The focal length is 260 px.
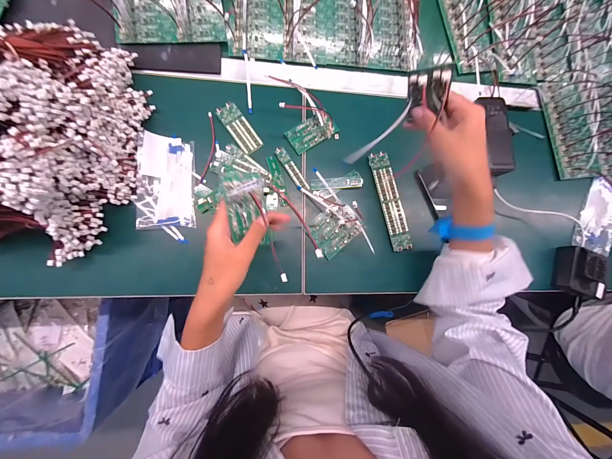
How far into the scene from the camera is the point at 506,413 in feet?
0.798

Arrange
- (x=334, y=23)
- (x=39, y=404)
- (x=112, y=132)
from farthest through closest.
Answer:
(x=39, y=404)
(x=334, y=23)
(x=112, y=132)

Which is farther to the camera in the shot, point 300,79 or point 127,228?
point 300,79

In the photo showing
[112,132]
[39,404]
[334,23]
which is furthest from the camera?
[39,404]

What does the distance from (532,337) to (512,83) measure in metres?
0.945

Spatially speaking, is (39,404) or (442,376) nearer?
(442,376)

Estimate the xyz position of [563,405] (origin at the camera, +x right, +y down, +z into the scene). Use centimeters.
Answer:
(94.8, 64.8, 97.3)

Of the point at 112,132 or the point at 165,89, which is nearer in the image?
the point at 112,132

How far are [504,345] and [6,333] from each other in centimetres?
94.9

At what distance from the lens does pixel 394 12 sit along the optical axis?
0.488 m

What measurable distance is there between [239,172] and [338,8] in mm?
357

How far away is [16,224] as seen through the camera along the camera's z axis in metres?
0.342

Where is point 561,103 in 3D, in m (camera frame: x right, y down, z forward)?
(0.473, -0.234, 0.489)

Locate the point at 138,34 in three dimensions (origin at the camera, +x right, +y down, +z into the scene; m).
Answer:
(-0.262, -0.305, 0.413)

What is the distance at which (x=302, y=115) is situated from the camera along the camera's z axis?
0.447 metres

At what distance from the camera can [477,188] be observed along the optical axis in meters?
0.305

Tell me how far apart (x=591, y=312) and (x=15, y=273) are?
1.169m

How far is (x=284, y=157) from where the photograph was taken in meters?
0.429

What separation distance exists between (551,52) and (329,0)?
0.423 m

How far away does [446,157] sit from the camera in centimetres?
31.7

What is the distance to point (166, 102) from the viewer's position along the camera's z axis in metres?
0.420

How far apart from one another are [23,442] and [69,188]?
1.595 ft

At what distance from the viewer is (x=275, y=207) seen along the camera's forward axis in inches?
16.55
